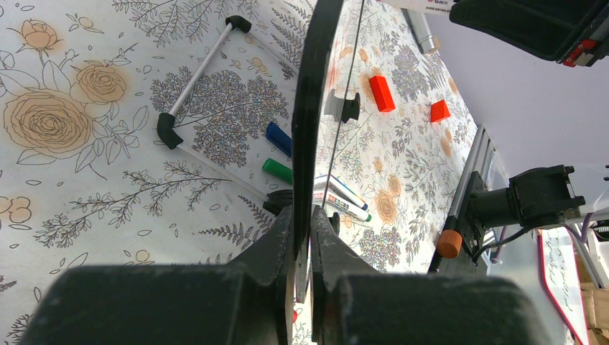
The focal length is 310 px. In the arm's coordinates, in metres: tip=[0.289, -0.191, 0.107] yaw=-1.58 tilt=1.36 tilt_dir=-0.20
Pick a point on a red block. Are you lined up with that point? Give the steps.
Red block: at (379, 86)
Where the gripper would land, going straight down: (212, 245)
Error right in the picture ≈ 0.210 m
Error up in the picture ≈ 0.246 m
Picture right, in the arm's axes = (cos(yaw), sin(yaw)) = (cos(-1.58), sin(-1.58)) = (-0.009, -1.000)
Picture up, in the arm's axes = (-sin(yaw), cos(yaw)) = (1.000, -0.009)
Move = error right · picture right + error up · picture up = 0.210 · (-0.009, -1.000) + 0.246 · (1.000, -0.009) = (0.244, -0.212) m
Target = tip + move = (0.289, -0.191) + (0.244, -0.212) = (0.533, -0.403) m
Distance to move = √(0.244² + (-0.212)²) = 0.323 m
Lined up (within 0.02 m)? 0.323 ≥ 0.02, so no
